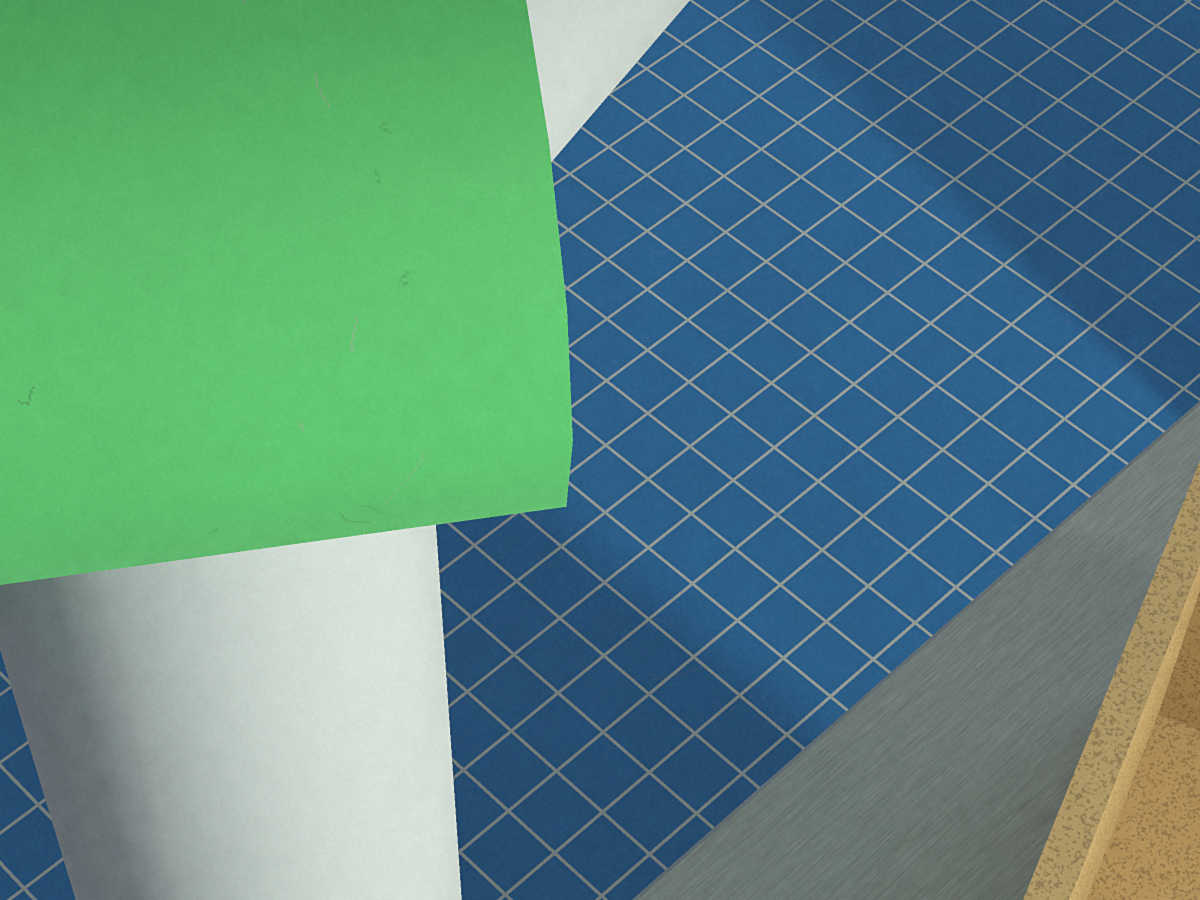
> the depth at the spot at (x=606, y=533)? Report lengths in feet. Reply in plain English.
I'd say 5.7 feet.
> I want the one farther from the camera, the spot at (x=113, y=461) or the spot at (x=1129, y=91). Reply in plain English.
It would be the spot at (x=1129, y=91).
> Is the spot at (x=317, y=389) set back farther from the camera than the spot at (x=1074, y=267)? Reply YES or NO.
NO
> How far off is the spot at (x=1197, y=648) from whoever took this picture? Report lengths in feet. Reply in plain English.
That's 2.7 feet.
